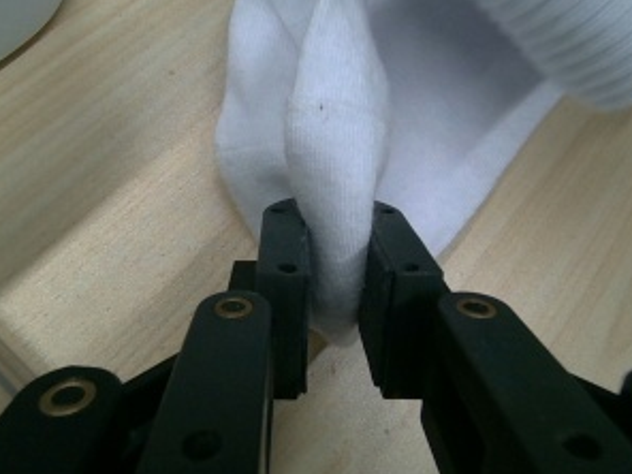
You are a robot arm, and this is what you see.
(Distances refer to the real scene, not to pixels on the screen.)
1. How far is it from pixel (146, 86) over to pixel (299, 197)?
2.4 inches
2. depth of pixel (92, 107)
4.4 inches
3. Looking at this photo, what's the depth of pixel (146, 86)?
4.6 inches
